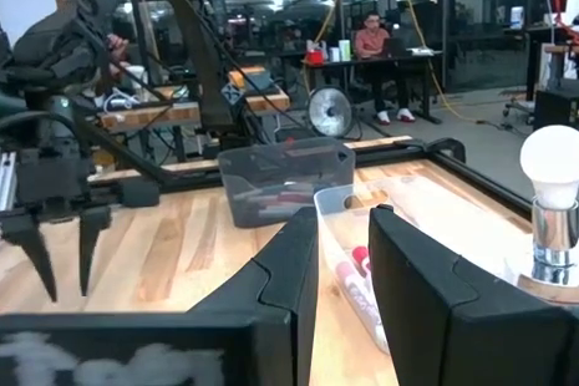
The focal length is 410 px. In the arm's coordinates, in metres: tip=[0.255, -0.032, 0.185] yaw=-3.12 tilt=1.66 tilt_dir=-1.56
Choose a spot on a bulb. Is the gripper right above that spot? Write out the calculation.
Bulb: pixel (555, 157)
Where the gripper would land: below the picture
Gap right in the picture ≈ 0.198 m
Gap up in the picture ≈ 0.245 m
Picture right, in the arm's axes = (cos(yaw), sin(yaw)) = (cos(-3.12), sin(-3.12)) = (-1.000, -0.022)
Picture up, in the arm's axes = (-sin(yaw), cos(yaw)) = (0.022, -1.000)
Move = gap right × picture right + gap up × picture up = 0.198 × (-1.000, -0.022) + 0.245 × (0.022, -1.000) = (-0.193, -0.249) m
Target = tip + move = (0.255, -0.032) + (-0.193, -0.249) = (0.062, -0.281) m
Length of the move = √((-0.193)² + (-0.249)²) = 0.315 m
Lined up (within 0.02 m)? 0.315 ≥ 0.02, so no
